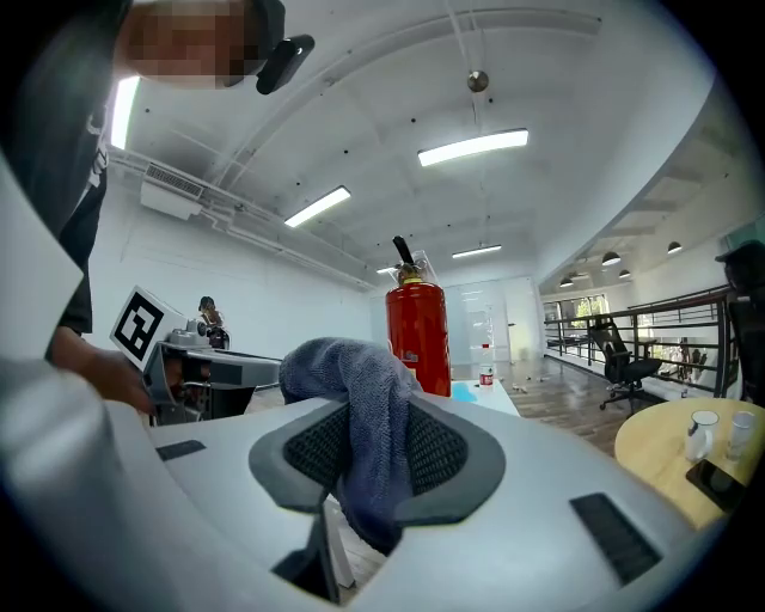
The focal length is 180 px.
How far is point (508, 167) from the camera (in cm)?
235.4
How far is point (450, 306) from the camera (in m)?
5.112
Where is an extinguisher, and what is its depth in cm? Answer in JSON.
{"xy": [418, 335], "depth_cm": 32.2}
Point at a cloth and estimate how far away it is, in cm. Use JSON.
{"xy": [378, 383], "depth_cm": 9.0}
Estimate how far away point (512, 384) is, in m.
2.581
